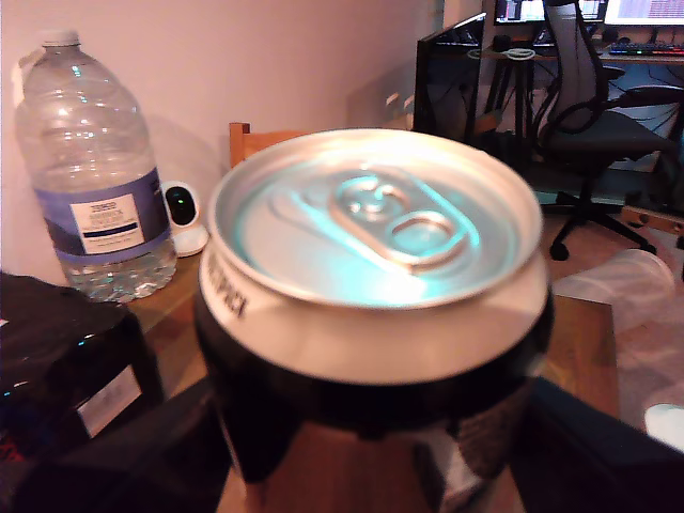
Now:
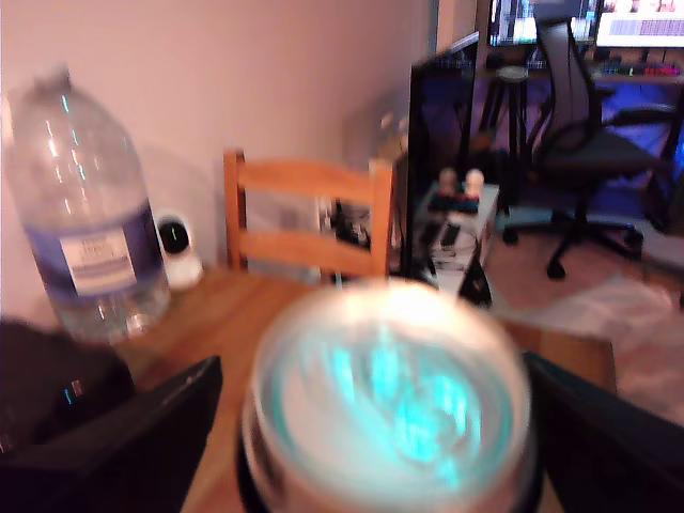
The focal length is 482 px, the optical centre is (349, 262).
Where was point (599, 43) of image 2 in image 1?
[607, 22]
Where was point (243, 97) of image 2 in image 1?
[248, 72]
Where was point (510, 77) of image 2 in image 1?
[517, 58]
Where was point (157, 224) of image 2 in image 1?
[165, 195]
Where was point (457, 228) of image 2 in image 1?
hidden
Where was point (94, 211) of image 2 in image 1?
[104, 177]
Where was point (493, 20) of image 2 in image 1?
[500, 1]
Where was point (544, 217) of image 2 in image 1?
[549, 198]
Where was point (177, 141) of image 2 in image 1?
[183, 114]
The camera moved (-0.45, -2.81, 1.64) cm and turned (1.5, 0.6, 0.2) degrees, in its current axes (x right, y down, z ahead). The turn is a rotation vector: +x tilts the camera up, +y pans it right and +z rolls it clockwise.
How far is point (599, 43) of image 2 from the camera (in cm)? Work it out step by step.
Match in image 1: (607, 22)
Lens distortion: small
With the camera's turn undone = (607, 22) rotated by (-1.5, -0.6, -0.2) degrees = (597, 38)
Disparity in y = 38 - 43 = -5 px, too small to triangulate
Depth by eye ≈ 261.7 cm
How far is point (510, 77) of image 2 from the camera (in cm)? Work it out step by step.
Match in image 1: (517, 58)
Lens distortion: small
With the camera's turn undone = (517, 58) rotated by (-1.5, -0.6, -0.2) degrees = (509, 73)
Disparity in y = 73 - 77 = -4 px, too small to triangulate
Depth by eye ≈ 259.8 cm
